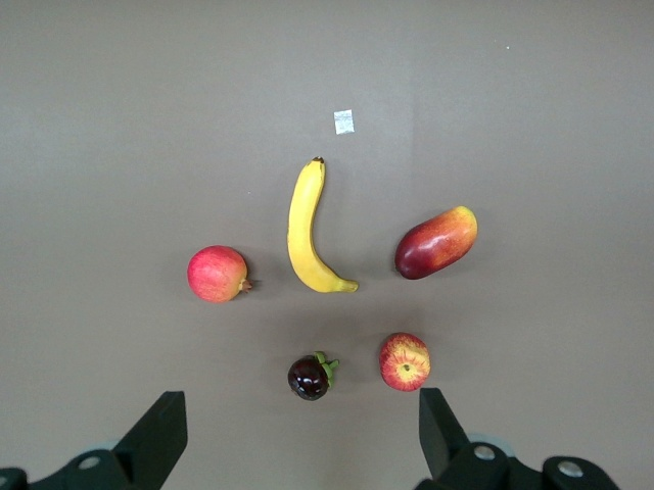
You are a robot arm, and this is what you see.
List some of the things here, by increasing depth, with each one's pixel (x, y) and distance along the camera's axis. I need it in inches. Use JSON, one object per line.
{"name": "red apple", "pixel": [436, 243], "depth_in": 19.5}
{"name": "red apple", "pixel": [216, 274], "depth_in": 20.1}
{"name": "red apple", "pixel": [405, 365], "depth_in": 20.5}
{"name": "white paper tag", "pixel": [343, 119], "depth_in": 20.9}
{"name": "yellow banana", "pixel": [308, 265], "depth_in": 21.2}

